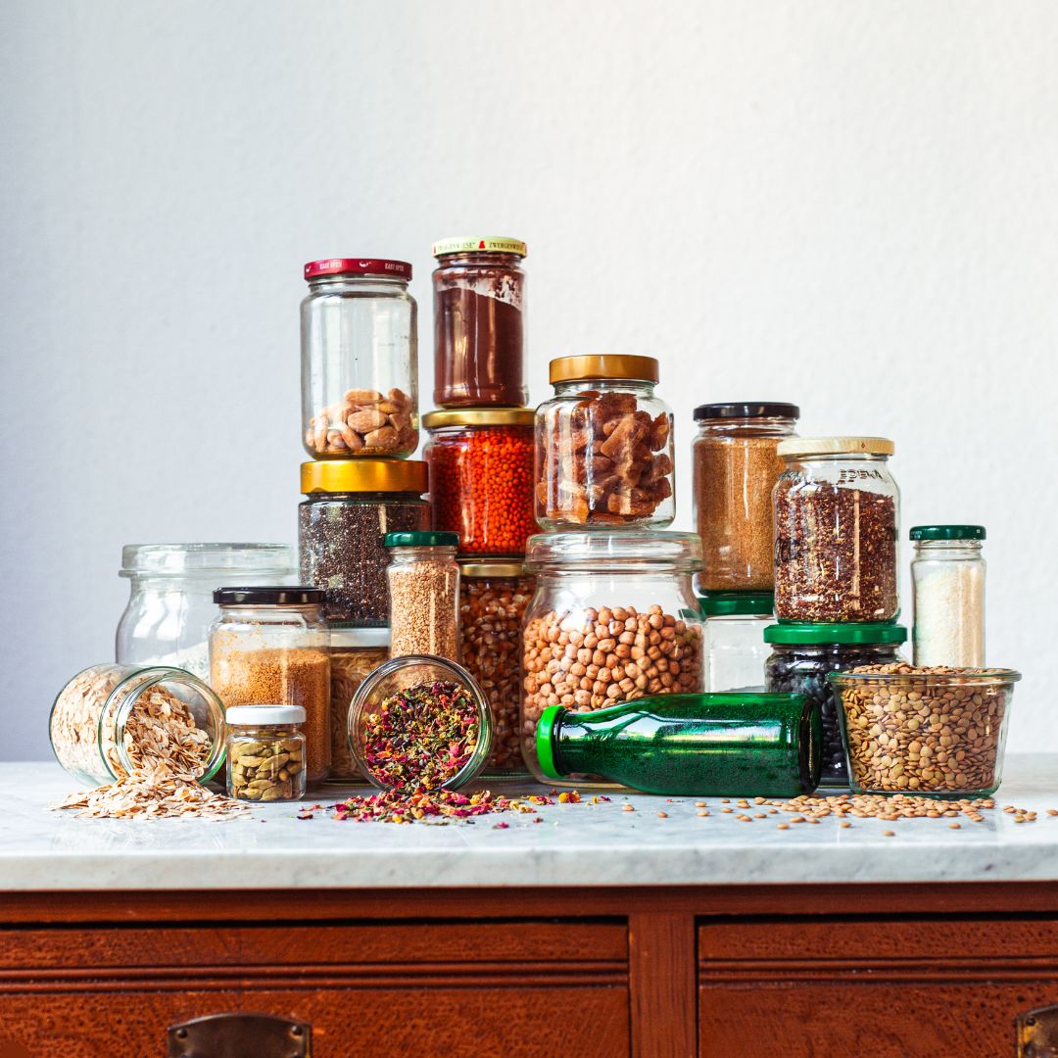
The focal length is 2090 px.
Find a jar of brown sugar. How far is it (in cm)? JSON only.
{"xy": [275, 659], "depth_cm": 125.7}
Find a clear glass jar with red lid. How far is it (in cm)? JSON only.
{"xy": [359, 359], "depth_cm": 135.8}
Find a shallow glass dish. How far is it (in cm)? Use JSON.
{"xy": [925, 729], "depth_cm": 118.5}
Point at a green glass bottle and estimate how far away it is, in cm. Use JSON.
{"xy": [691, 744], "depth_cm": 121.1}
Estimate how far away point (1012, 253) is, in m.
1.675
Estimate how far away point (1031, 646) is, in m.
1.686
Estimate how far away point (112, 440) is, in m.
1.680
